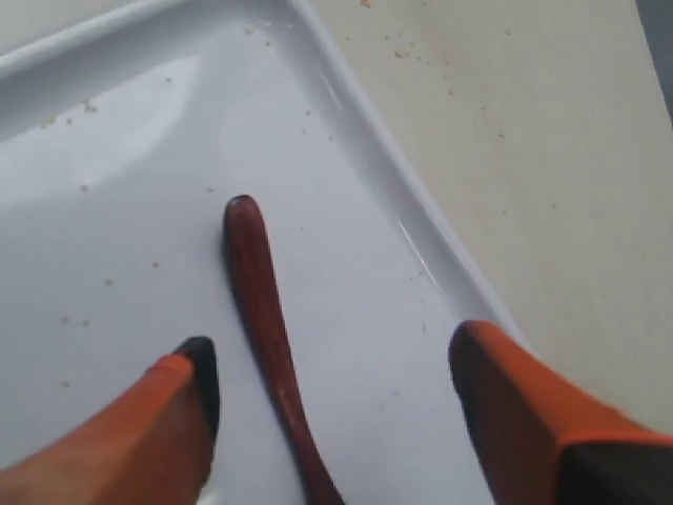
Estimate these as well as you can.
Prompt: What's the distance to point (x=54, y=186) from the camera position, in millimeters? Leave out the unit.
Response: 162

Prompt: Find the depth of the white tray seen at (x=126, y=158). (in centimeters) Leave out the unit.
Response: 17.5

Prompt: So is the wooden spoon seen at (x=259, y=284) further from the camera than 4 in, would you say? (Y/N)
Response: Y

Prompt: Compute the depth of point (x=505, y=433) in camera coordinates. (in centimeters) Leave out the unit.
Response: 9.5

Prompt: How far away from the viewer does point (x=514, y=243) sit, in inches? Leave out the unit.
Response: 10.4

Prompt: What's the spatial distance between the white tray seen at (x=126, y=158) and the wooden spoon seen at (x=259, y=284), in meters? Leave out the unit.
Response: 0.061

